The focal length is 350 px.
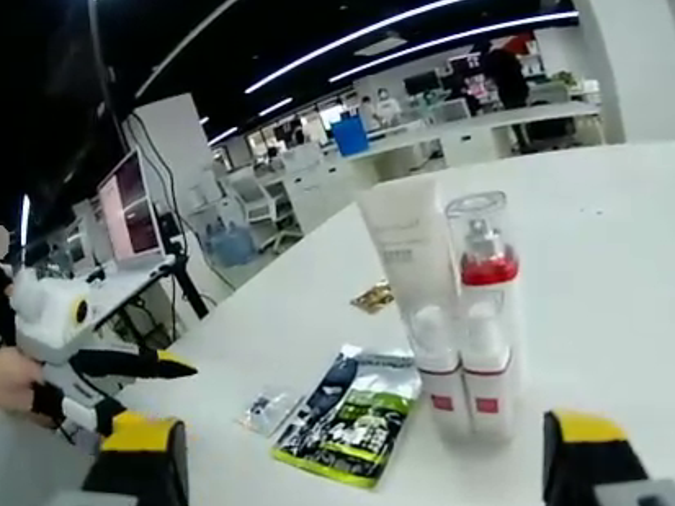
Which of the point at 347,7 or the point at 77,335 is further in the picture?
the point at 347,7

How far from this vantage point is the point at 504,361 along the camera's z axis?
0.17m

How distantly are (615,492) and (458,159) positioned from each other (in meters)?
2.43

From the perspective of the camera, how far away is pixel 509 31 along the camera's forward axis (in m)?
4.18

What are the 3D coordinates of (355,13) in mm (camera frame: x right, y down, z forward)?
(171, -3160, 3723)

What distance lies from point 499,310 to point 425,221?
0.07m

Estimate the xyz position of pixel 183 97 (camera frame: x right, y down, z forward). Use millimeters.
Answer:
(-2178, -2192, 4126)

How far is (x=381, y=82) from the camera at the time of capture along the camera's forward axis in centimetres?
508.9

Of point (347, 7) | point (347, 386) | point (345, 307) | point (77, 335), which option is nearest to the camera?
point (77, 335)

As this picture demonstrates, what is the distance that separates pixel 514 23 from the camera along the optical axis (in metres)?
4.02

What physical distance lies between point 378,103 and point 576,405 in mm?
5335

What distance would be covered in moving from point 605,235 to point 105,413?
2.001ft

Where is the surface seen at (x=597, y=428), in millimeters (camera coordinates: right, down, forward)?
(73, 50, 67)

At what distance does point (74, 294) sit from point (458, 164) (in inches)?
93.35

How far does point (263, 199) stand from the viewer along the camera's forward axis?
143.48 inches

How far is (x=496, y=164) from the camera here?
97.6cm

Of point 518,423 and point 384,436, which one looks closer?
point 518,423

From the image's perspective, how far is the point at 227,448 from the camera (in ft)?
0.98

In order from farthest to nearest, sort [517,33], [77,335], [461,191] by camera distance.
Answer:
1. [517,33]
2. [461,191]
3. [77,335]

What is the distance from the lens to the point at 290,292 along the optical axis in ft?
2.02

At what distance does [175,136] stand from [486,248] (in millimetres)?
4707

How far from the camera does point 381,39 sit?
4724 millimetres

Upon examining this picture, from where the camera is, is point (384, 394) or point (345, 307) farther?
point (345, 307)
